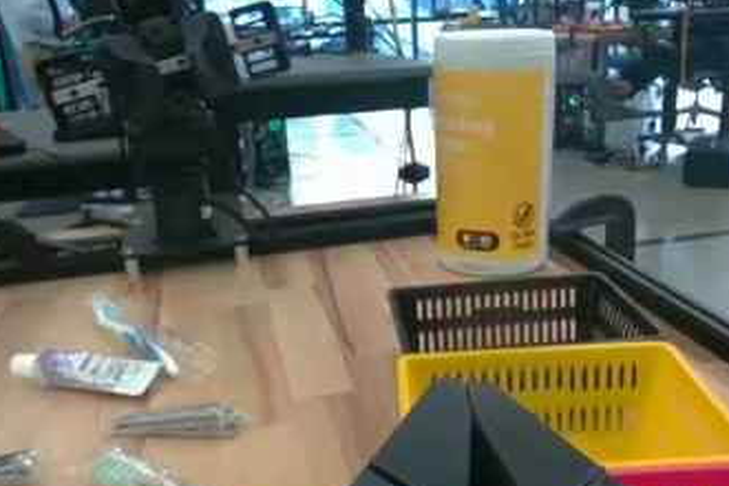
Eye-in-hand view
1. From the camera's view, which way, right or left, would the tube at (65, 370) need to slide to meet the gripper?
right
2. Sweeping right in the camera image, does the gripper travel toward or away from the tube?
away from
